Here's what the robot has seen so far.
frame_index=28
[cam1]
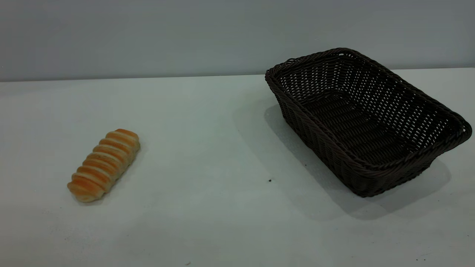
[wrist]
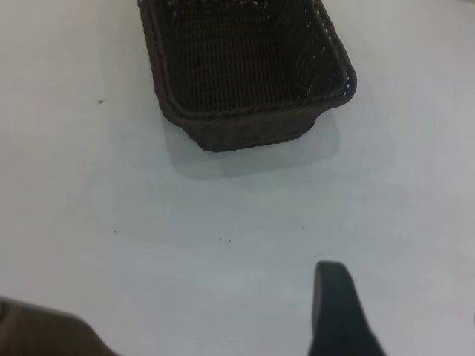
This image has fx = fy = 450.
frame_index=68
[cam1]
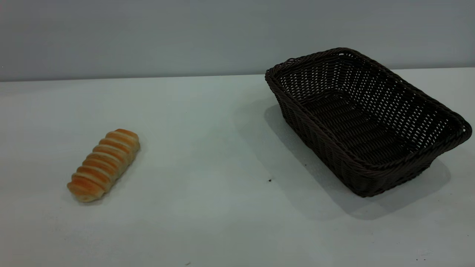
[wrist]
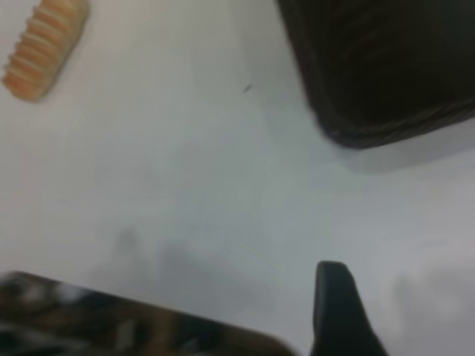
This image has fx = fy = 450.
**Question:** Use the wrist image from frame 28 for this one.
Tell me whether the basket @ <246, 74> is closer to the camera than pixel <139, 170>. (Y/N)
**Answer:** N.

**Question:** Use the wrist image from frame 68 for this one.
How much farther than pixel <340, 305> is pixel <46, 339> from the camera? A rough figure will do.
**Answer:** 0.37 m.

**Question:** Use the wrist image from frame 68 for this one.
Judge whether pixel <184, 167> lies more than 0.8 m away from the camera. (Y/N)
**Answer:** N.

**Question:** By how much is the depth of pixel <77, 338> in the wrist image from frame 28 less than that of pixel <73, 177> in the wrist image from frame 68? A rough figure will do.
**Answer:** 0.13 m.

